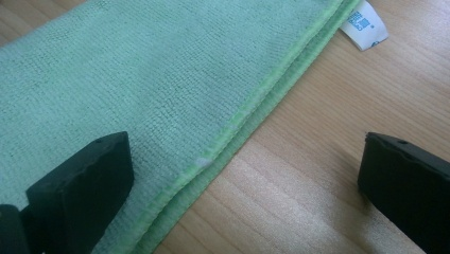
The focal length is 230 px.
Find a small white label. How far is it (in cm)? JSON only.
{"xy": [364, 28], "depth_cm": 12.9}
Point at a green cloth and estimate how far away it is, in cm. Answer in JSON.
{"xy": [172, 71], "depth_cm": 10.0}
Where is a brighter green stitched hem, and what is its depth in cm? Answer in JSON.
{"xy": [168, 206], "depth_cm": 8.1}
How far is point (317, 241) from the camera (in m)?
0.09
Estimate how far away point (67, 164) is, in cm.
6.2
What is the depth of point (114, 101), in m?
0.10
